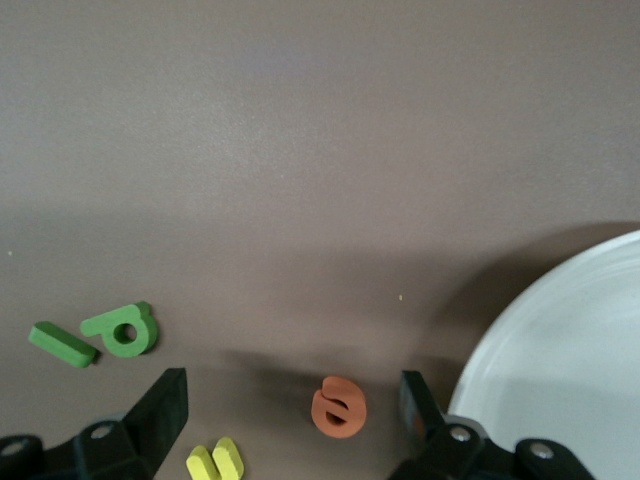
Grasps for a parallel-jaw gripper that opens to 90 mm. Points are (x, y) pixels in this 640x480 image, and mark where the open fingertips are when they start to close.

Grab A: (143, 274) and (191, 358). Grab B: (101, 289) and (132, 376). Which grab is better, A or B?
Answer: B

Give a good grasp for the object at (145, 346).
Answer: [[105, 287], [142, 375]]

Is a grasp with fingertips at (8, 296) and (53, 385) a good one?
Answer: No

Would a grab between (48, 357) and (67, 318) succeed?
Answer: Yes

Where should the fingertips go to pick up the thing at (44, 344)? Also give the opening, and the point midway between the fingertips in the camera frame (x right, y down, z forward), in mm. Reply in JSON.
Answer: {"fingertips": [[41, 298], [79, 391]], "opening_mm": 50, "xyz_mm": [-131, 52, 191]}

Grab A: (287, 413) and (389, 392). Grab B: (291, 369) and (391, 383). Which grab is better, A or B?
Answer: A

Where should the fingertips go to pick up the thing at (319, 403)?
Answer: [[289, 401], [388, 412]]

